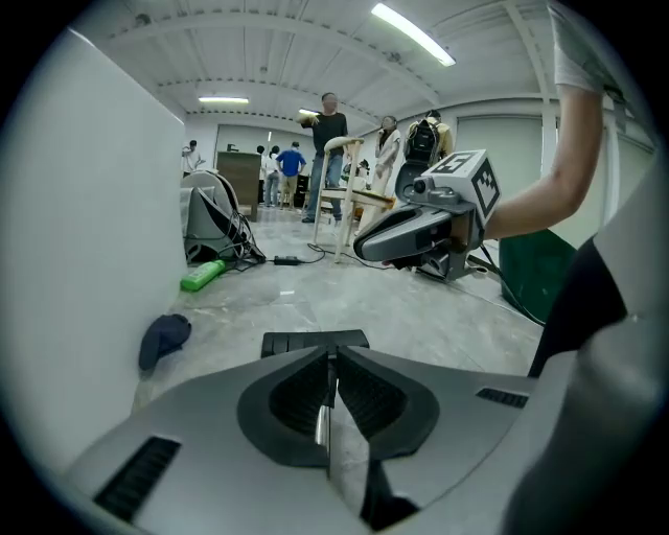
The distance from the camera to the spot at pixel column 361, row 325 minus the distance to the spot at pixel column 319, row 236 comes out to -98.0 centimeters.
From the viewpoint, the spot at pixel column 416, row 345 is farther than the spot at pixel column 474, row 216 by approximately 29.1 centimeters.
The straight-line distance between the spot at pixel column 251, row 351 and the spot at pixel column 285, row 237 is 106.2 centimeters.
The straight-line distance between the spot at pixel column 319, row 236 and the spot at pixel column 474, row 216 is 137.3 centimeters.
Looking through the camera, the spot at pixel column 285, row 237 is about 126.0 centimeters away.
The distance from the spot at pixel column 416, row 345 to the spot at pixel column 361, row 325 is 18.0 centimeters.
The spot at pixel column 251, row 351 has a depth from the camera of 31.7 centimeters.
